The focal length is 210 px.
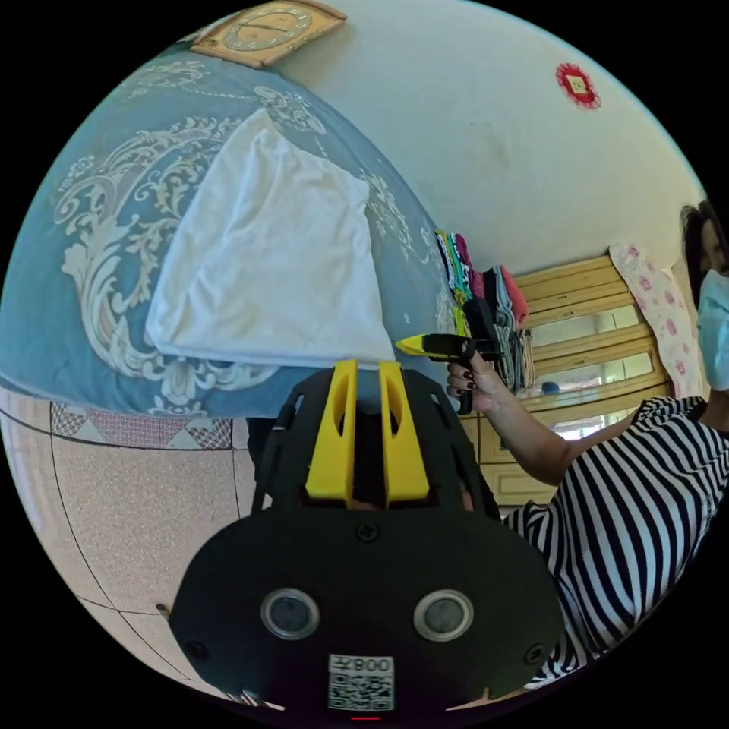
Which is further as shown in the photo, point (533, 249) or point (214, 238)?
point (533, 249)

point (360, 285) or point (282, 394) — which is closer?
point (282, 394)

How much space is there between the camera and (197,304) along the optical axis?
141 millimetres

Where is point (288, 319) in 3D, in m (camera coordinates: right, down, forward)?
(-0.084, -0.054, 0.212)

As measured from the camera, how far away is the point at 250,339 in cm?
17.3

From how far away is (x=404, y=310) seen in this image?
1.583 ft

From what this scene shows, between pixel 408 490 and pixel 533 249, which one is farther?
pixel 533 249

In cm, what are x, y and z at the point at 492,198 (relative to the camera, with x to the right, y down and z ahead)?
(70.7, -97.2, 84.6)

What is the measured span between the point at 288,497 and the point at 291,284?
0.225 m

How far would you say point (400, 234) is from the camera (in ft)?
1.920

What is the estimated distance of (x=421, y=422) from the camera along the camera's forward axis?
8.4 cm

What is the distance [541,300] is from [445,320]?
1.335 meters

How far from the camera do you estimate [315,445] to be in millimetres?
75

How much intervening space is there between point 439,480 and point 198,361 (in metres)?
0.190

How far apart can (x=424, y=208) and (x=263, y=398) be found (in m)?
1.277

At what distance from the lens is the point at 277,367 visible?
0.665 feet

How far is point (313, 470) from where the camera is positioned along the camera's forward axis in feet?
0.219

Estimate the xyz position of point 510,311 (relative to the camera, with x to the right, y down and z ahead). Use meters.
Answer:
(0.913, -0.373, 1.155)

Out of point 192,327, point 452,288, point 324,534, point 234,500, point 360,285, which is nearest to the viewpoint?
point 324,534

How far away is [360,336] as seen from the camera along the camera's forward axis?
0.300 m

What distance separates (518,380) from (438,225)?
3.399 feet

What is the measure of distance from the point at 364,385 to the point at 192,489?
0.679 meters

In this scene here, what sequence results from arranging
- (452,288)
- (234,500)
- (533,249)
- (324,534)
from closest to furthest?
(324,534) → (234,500) → (452,288) → (533,249)
